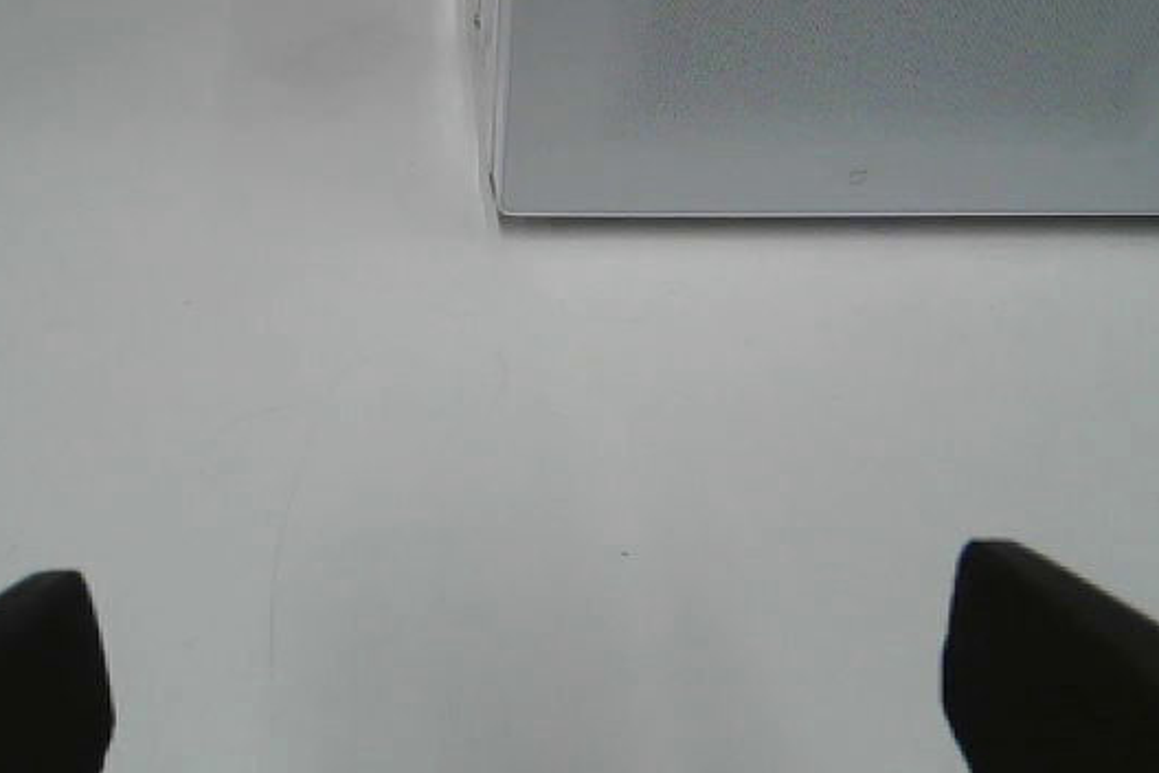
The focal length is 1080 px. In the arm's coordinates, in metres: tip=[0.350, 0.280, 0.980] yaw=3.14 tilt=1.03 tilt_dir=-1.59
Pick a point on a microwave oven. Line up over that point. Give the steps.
Microwave oven: pixel (672, 71)
Where the gripper would land: below the picture
Gap right in the picture: about 0.073 m
Gap up in the picture: about 0.360 m
Picture right, in the arm's axes = (cos(yaw), sin(yaw)) = (cos(3.14), sin(3.14)) = (-1.000, 0.002)
Picture up, in the arm's axes = (-sin(yaw), cos(yaw)) = (-0.002, -1.000)
Move = gap right * picture right + gap up * picture up = 0.073 * (-1.000, 0.002) + 0.360 * (-0.002, -1.000) = (-0.074, -0.360) m
New position = tip + move = (0.350, 0.280) + (-0.074, -0.360) = (0.276, -0.080) m
Distance to move = sqrt((-0.074)^2 + (-0.360)^2) = 0.368 m
Lined up to begin with (within 0.02 m)? 0.368 >= 0.02, so no
